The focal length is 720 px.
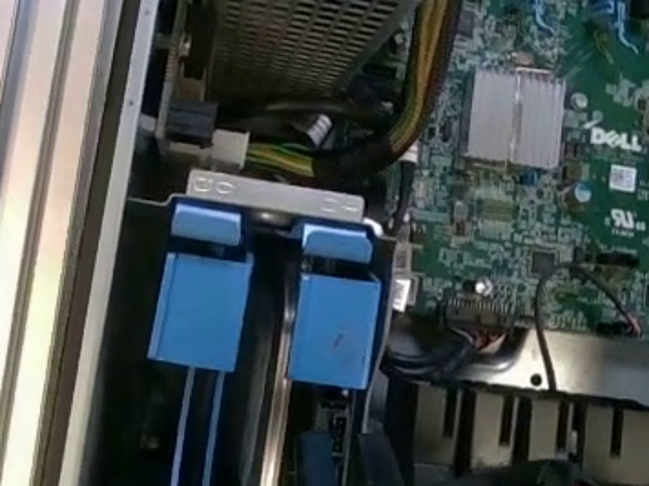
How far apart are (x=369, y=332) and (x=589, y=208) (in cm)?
19.7

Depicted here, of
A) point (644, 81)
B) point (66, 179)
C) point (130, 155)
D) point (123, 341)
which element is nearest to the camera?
point (130, 155)

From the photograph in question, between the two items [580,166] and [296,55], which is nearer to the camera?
[296,55]

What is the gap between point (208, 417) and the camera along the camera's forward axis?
20.8cm

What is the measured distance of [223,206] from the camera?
0.175 m

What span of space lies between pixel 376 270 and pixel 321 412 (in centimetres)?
3.8

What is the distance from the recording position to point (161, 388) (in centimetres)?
19.3

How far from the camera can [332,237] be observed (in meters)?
0.174

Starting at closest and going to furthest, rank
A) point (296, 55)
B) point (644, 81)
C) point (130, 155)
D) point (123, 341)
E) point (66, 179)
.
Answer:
1. point (130, 155)
2. point (123, 341)
3. point (296, 55)
4. point (66, 179)
5. point (644, 81)

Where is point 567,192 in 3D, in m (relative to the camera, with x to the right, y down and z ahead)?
(0.112, -0.024, 0.335)

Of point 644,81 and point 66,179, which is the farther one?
point 644,81

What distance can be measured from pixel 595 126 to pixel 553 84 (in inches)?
1.21

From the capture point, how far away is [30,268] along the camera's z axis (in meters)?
0.316

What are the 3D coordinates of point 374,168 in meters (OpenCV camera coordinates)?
(0.017, -0.026, 0.250)

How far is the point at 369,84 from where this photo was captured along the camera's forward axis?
0.303m

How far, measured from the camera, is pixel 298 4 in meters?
0.189

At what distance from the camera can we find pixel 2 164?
0.314 m

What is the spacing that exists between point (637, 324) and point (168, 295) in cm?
23.1

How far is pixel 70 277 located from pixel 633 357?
10.50 inches

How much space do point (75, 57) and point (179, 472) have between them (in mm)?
207

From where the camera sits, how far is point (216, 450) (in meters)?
0.209

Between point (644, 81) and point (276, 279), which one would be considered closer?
point (276, 279)

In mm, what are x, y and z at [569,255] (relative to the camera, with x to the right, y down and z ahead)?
(111, 5, 335)
